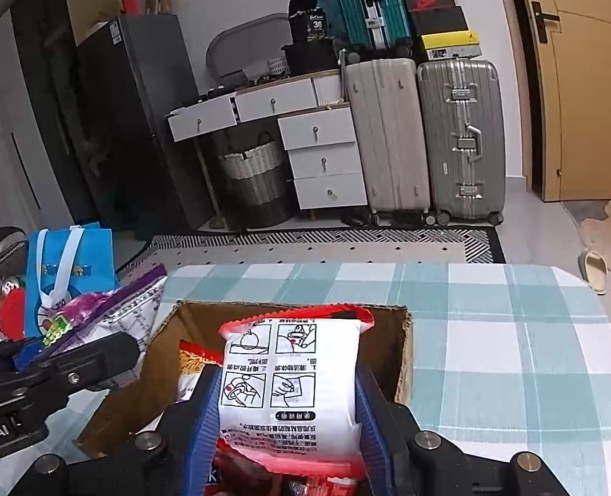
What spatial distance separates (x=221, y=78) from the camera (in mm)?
2525

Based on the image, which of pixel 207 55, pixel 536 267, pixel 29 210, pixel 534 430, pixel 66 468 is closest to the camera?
pixel 66 468

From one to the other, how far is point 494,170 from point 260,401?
6.642 ft

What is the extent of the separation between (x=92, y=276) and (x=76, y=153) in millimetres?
2793

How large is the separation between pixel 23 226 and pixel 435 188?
3.80 meters

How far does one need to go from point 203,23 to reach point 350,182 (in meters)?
1.84

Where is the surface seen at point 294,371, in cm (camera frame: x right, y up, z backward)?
(-0.4, -4.1, -11.2)

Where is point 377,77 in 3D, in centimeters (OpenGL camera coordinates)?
(39.0, 92.0, -170.2)

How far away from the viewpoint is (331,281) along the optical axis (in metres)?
0.57

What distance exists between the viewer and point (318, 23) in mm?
1733

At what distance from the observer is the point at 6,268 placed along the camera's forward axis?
4.480 ft

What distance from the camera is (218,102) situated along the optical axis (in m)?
2.08

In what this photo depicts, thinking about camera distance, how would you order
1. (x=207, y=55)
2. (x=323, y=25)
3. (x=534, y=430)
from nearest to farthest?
1. (x=534, y=430)
2. (x=323, y=25)
3. (x=207, y=55)

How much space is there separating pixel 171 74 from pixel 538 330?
2.81 m

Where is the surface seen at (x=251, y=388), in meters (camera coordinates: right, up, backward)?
(-0.018, -0.047, -0.110)

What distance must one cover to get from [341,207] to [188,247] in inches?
43.84

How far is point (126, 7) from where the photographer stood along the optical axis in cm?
197.6

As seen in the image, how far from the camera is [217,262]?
212.5 cm

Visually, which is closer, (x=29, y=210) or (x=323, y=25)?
(x=323, y=25)

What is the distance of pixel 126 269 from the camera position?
2321 millimetres

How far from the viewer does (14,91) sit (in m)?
2.28

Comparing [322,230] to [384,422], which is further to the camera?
[322,230]
